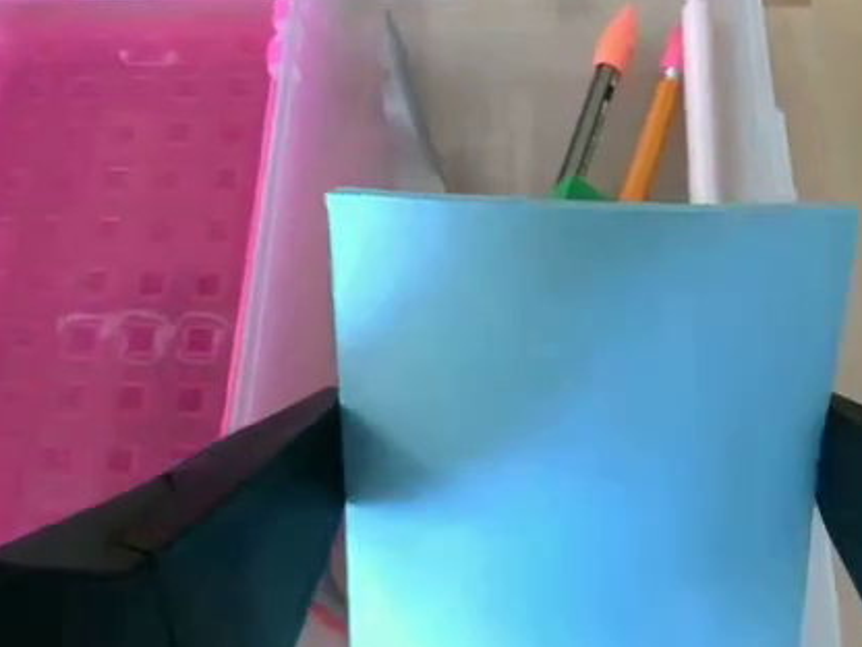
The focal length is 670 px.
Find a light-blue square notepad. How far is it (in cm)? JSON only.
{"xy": [589, 343], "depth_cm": 8.3}
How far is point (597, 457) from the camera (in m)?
0.086
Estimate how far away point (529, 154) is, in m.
0.199
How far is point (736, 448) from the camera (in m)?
0.087
